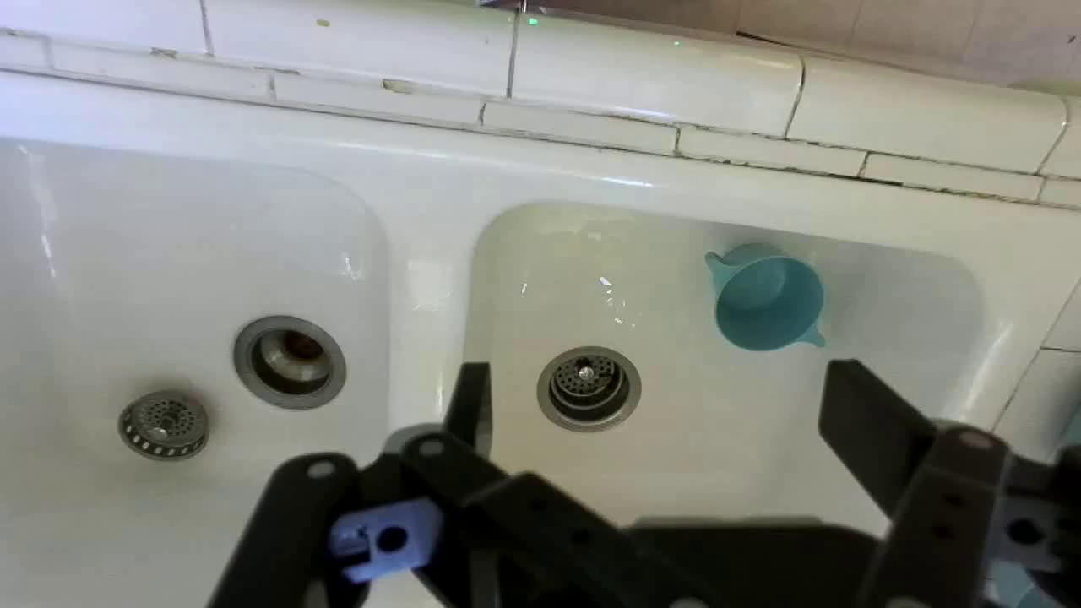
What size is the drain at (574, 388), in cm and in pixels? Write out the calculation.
Physical size ≈ 11.1 cm
Edge pixels: (537, 388), (639, 388)
Size in pixels = 639 - 537 = 102 px
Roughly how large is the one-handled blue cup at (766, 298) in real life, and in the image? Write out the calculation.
Physical size ≈ 10.0 cm
Edge pixels: (762, 244), (770, 349)
Size in pixels = √((770 - 762)² + (349 - 244)²) = 105 px
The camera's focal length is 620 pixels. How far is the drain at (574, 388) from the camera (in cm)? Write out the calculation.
Depth = focal length · physical size / size in pixels = 620 · 11.1 / 102 = 67.5 cm
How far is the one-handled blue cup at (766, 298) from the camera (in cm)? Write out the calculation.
Depth = focal length · physical size / size in pixels = 620 · 10.0 / 105 = 59.0 cm
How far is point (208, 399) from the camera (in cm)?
68.4
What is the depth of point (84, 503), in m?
0.703
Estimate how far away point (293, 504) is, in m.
0.098
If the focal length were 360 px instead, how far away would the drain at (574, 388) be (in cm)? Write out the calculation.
Depth = focal length · physical size / size in pixels = 360 · 11.1 / 102 = 39.2 cm
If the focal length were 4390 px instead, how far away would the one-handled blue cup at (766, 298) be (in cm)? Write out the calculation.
Depth = focal length · physical size / size in pixels = 4390 · 10.0 / 105 = 418.1 cm
